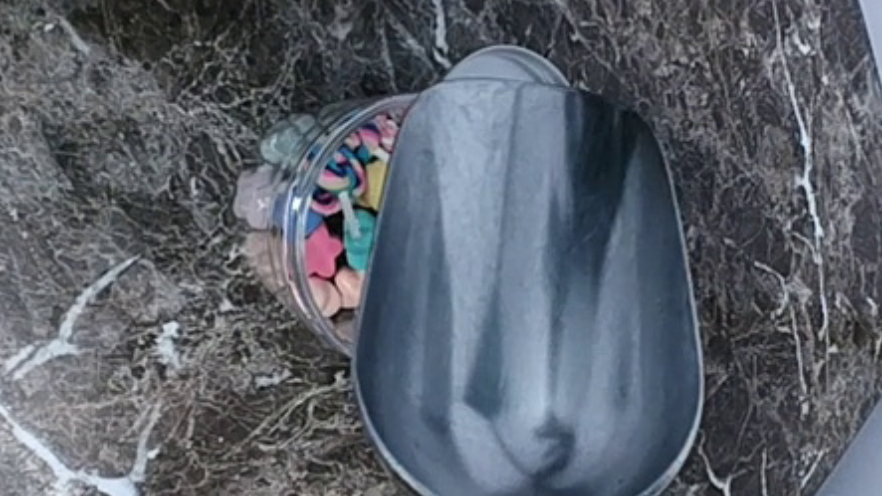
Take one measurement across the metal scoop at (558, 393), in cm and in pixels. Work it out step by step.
True size: about 6.0 cm
Endpoints: (353, 368), (698, 410)
Apparent size = sqrt((698 - 353)^2 + (410 - 368)^2) = 348 px
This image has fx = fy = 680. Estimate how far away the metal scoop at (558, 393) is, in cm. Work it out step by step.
Distance = focal length * true size / apparent size = 680 * 6.0 / 348 = 11.7 cm
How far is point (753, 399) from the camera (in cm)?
46.3
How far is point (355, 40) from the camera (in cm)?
27.4
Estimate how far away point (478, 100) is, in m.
0.147
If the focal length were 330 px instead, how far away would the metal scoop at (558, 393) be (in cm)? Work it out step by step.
Distance = focal length * true size / apparent size = 330 * 6.0 / 348 = 5.7 cm
